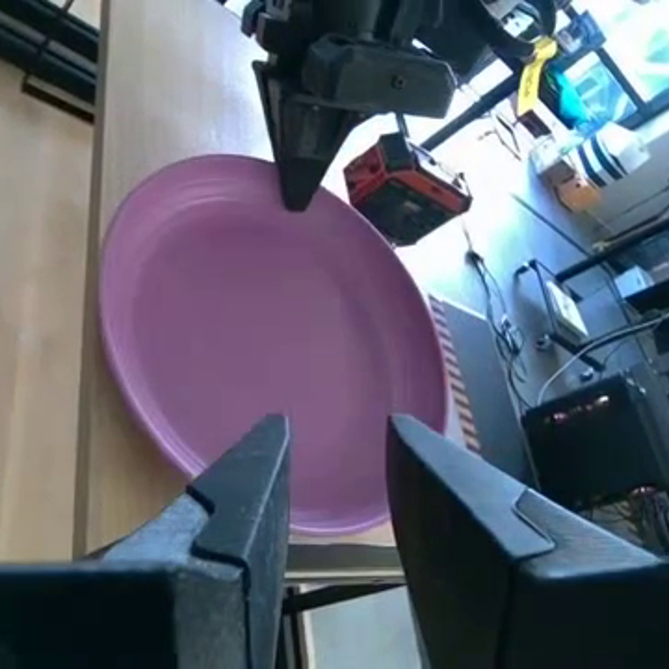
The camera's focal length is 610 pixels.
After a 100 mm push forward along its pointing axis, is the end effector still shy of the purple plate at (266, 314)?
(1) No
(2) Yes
2
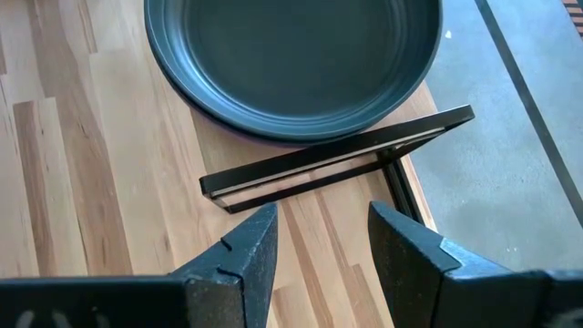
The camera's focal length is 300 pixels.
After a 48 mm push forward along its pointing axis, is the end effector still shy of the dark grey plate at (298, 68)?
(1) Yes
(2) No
1
